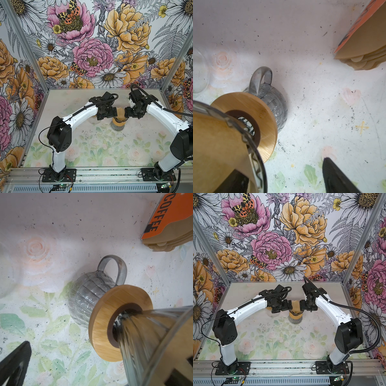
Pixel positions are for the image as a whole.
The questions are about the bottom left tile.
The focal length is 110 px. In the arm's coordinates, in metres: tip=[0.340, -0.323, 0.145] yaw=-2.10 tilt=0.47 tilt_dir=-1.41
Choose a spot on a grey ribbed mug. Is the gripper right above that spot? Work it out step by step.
Grey ribbed mug: at (87, 296)
Spot straight below the gripper: (58, 302)
Error right in the image ≈ 0.038 m
Error up in the image ≈ 0.021 m
Image right, in the arm's axes = (cos(yaw), sin(yaw)) = (cos(-2.10), sin(-2.10)) = (-0.505, -0.863)
Image up, in the arm's axes = (-sin(yaw), cos(yaw)) = (0.863, -0.505)
Move = error right × image right + error up × image up = 0.038 × (-0.505, -0.863) + 0.021 × (0.863, -0.505) = (-0.001, -0.043) m
New position = tip + move = (0.340, -0.323) + (-0.001, -0.043) = (0.339, -0.366) m
Distance to move = √((-0.001)² + (-0.043)²) = 0.043 m
Lined up (within 0.02 m)? 0.043 ≥ 0.02, so no
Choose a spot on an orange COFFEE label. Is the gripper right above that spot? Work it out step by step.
Orange COFFEE label: at (184, 218)
Spot straight below the gripper: (58, 302)
Error right in the image ≈ 0.216 m
Error up in the image ≈ 0.144 m
Image right, in the arm's axes = (cos(yaw), sin(yaw)) = (cos(-2.10), sin(-2.10)) = (-0.505, -0.863)
Image up, in the arm's axes = (-sin(yaw), cos(yaw)) = (0.863, -0.505)
Move = error right × image right + error up × image up = 0.216 × (-0.505, -0.863) + 0.144 × (0.863, -0.505) = (0.015, -0.259) m
New position = tip + move = (0.340, -0.323) + (0.015, -0.259) = (0.355, -0.582) m
Distance to move = √(0.015² + (-0.259)²) = 0.259 m
Lined up (within 0.02 m)? 0.259 ≥ 0.02, so no
